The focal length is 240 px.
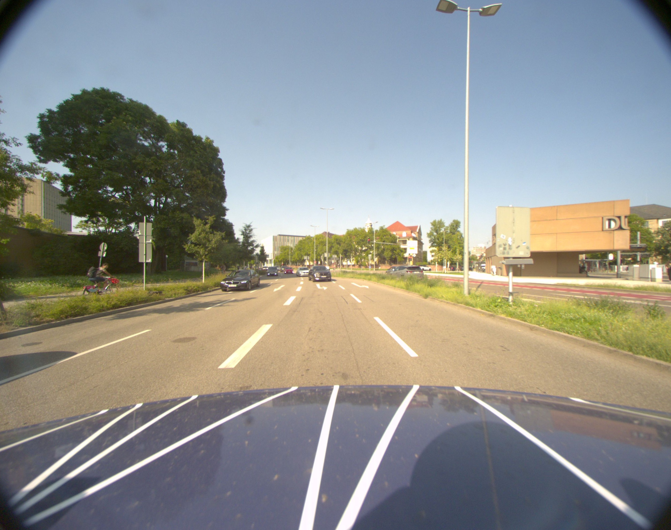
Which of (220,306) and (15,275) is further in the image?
(15,275)

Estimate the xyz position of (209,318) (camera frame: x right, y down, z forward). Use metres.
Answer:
(-4.39, 1.74, 8.12)

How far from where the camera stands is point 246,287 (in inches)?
621

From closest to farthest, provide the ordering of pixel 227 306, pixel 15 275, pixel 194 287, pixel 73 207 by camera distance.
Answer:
1. pixel 227 306
2. pixel 194 287
3. pixel 15 275
4. pixel 73 207

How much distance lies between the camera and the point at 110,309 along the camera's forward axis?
889 cm

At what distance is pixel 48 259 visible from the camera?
2346cm

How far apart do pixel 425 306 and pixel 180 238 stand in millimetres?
24630

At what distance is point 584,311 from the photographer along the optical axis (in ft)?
19.1

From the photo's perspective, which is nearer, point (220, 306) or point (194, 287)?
point (220, 306)

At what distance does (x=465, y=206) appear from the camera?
31.7 feet

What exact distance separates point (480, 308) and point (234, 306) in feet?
30.9

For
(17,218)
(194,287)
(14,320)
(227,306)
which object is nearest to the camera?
(14,320)

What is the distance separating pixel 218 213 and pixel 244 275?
11795 millimetres

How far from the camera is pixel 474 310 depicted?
7322 millimetres

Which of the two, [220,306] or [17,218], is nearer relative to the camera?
[17,218]

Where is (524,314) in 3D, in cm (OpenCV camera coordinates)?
(487, 121, 613)

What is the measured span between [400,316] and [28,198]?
10878 mm

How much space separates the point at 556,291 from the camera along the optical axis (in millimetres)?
13998

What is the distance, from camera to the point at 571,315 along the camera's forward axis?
5.70m

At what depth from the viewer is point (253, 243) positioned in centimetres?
2862

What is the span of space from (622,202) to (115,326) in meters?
37.7

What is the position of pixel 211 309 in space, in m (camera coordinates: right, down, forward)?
(-5.11, 1.73, 9.64)

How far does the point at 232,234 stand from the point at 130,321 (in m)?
24.4
